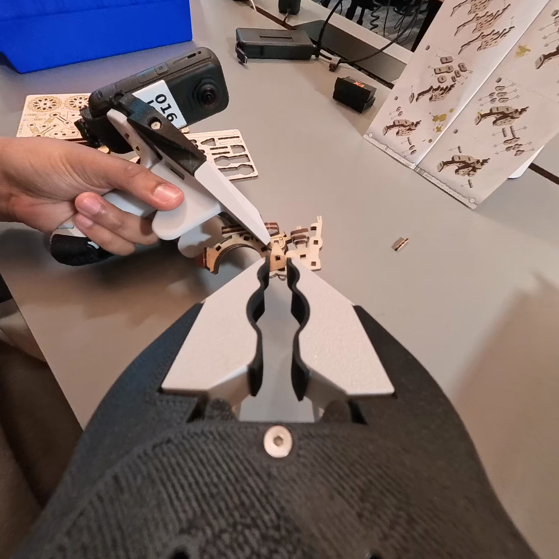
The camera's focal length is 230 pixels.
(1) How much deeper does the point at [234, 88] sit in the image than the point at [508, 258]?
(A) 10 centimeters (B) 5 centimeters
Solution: A
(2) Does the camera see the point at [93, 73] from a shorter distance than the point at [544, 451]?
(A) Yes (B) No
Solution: B
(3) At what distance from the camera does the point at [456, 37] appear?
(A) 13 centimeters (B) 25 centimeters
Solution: B
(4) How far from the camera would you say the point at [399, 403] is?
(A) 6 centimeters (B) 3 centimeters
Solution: A
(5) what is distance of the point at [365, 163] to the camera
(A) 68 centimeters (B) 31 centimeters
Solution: B
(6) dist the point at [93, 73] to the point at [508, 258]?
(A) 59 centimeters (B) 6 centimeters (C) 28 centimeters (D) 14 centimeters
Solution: A
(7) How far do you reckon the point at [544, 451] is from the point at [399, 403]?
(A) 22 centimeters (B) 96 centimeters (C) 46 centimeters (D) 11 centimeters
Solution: A
